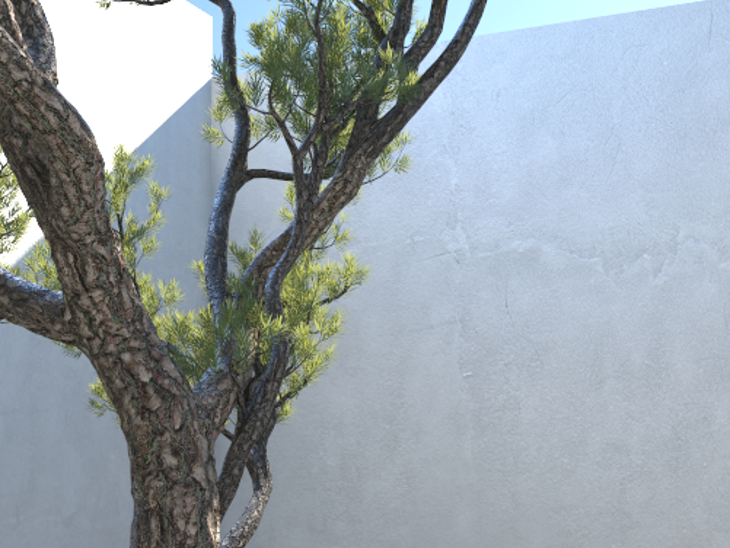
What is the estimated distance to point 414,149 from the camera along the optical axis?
4901mm

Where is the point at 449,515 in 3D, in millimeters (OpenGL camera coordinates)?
(306, -873, -4611)

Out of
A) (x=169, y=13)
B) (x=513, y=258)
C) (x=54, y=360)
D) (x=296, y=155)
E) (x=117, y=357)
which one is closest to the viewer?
(x=117, y=357)

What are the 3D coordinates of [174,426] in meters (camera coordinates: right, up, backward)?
(-0.26, -0.21, -1.78)

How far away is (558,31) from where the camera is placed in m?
4.73

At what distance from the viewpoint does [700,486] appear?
167 inches

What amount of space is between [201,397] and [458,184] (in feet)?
9.94

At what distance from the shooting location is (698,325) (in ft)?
14.2

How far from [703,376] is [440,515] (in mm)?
1064

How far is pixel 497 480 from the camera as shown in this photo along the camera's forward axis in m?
4.55

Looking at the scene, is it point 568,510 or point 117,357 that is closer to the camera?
point 117,357

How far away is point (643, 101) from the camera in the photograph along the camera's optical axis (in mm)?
4547

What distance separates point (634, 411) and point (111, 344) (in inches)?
114

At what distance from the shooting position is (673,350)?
436 cm

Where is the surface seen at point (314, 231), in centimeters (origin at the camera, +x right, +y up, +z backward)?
(-8, 7, -208)

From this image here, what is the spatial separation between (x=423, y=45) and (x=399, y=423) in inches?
108

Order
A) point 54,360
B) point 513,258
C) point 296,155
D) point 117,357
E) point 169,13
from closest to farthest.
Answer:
point 117,357, point 296,155, point 54,360, point 513,258, point 169,13

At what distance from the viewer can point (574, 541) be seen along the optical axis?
4399 millimetres

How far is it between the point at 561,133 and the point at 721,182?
61 cm

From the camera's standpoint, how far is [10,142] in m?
1.75

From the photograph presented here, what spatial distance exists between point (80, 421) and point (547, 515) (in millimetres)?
1642

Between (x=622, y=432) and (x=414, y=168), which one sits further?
(x=414, y=168)
